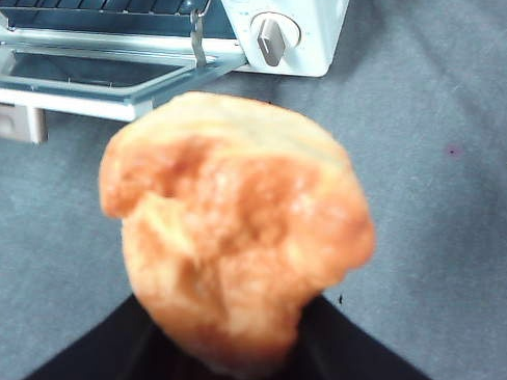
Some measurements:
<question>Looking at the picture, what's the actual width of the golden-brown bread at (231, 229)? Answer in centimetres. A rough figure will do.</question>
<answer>4 cm</answer>
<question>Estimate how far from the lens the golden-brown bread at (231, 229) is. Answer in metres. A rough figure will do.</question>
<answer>0.07 m</answer>
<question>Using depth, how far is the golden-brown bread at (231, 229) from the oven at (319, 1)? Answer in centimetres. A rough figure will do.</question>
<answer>26 cm</answer>
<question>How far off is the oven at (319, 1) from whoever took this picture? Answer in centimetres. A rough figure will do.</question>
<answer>30 cm</answer>
